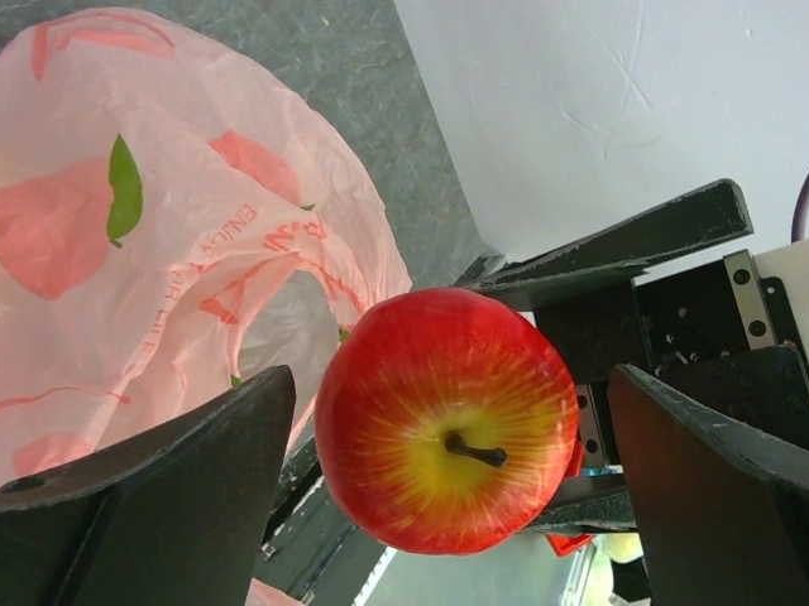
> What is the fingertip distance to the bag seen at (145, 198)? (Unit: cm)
17.9
